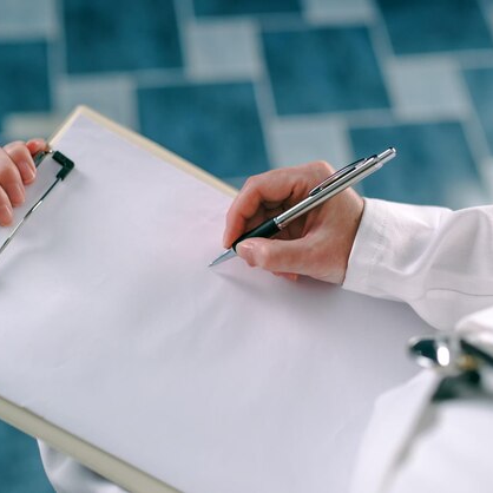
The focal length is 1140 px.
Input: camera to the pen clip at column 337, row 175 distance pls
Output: 747mm
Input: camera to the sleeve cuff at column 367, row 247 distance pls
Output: 756mm
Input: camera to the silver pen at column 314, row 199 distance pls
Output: 737mm
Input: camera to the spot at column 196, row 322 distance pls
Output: 732mm
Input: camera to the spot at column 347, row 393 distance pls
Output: 724mm
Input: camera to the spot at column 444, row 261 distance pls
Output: 756mm
